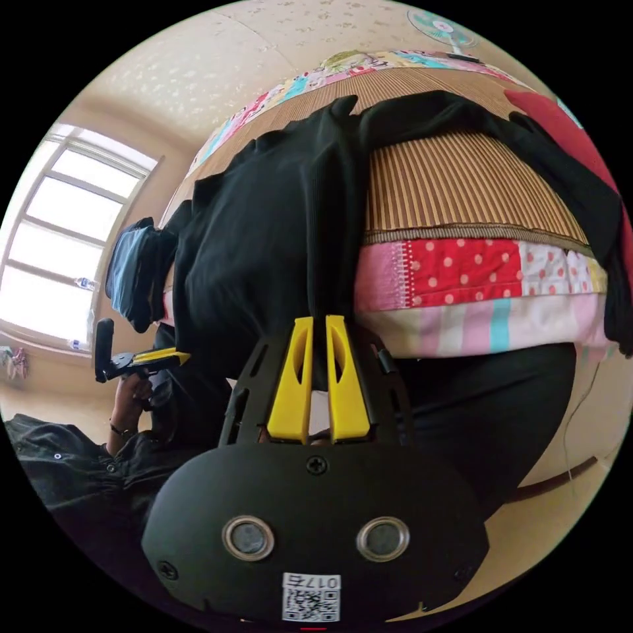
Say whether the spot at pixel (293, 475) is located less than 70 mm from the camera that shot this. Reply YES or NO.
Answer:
YES.
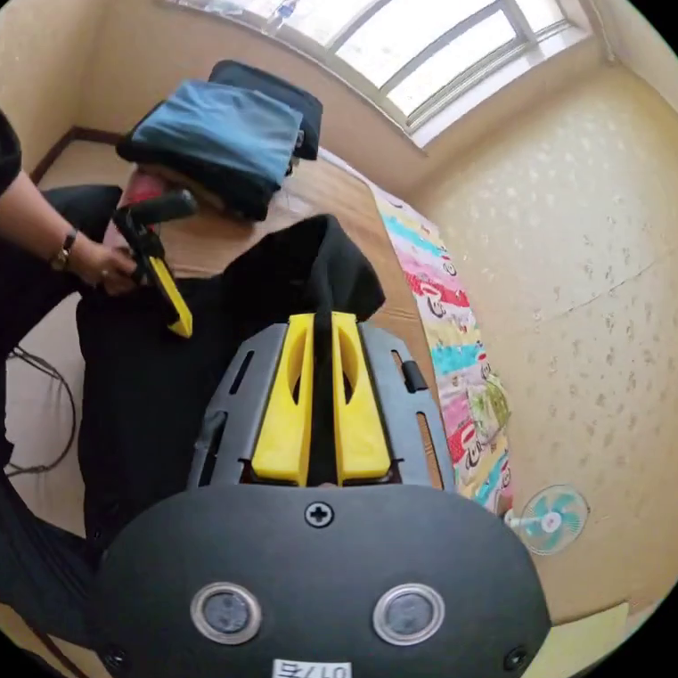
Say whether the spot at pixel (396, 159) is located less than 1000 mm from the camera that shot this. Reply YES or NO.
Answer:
NO.
